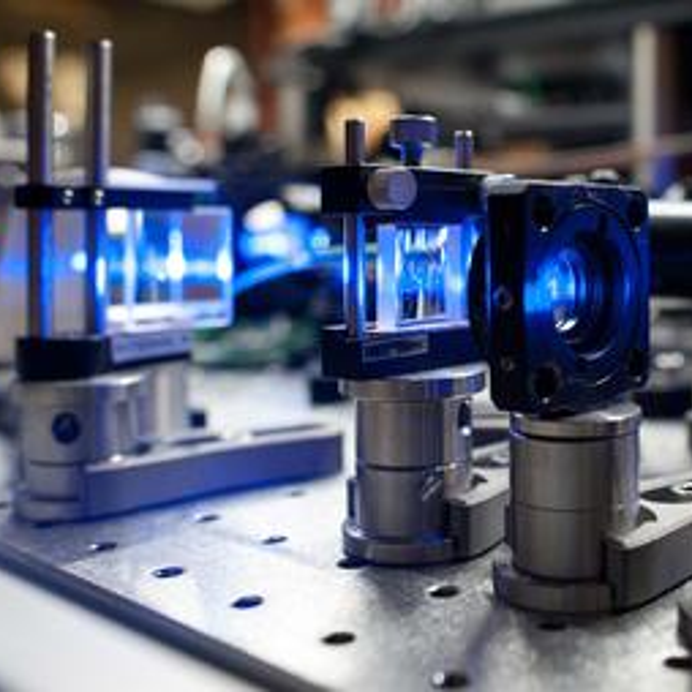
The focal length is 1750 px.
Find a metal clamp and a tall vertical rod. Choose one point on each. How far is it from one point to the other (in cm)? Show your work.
Metal clamp: pixel (145, 448), depth ~ 38.6 cm
Tall vertical rod: pixel (39, 178), depth ~ 36.3 cm
Offset across the image ~ 6.0 cm
Depth offset = 38.6 - 36.3 = 2.3 cm
Straight-line distance = sqrt(offset across the image**2 + depth offset**2) = sqrt(6.0**2 + 2.3**2) = 6.4 cm
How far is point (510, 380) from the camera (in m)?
0.294
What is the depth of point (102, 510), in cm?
36.4
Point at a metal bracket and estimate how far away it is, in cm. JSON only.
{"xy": [175, 472], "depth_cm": 37.8}
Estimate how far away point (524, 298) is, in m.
0.290
